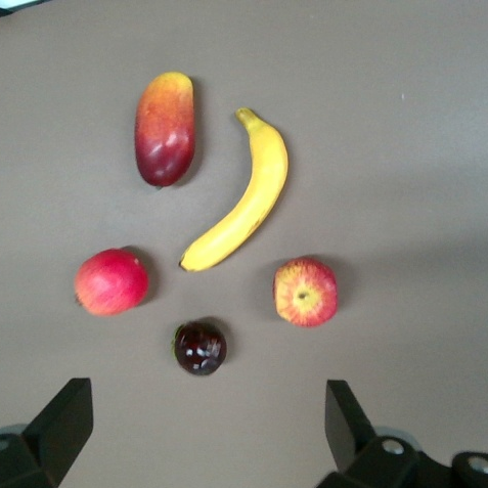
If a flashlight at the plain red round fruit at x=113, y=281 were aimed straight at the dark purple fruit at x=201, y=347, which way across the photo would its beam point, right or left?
right
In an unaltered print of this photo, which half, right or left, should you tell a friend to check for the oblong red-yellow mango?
left
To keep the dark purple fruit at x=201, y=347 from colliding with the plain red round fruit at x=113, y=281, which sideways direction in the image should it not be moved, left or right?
left
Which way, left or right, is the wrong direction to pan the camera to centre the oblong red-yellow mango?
right
